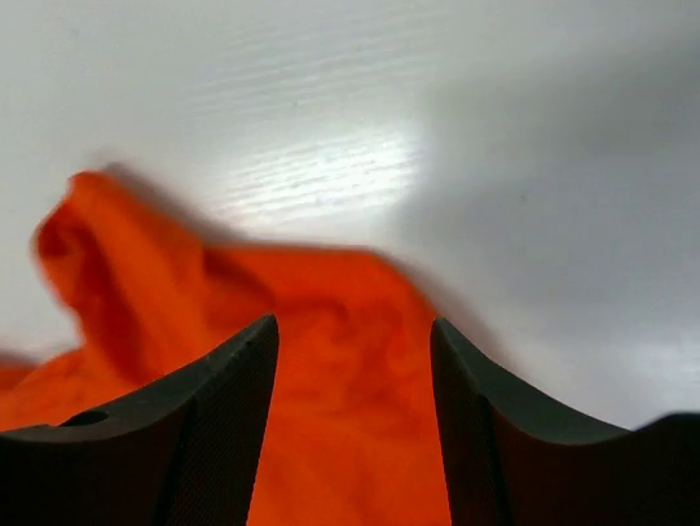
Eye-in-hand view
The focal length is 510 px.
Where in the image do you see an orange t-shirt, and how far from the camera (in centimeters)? [334, 460], 26.6 centimeters
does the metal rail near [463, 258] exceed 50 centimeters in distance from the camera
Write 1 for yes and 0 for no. I can't answer that: there isn't a metal rail in the photo.
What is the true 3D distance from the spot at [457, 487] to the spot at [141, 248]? I get 19.1 centimeters.
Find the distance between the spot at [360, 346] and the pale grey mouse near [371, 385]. I don't see any pale grey mouse in this image.
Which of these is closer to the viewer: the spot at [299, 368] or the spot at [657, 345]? The spot at [657, 345] is the nearer one.
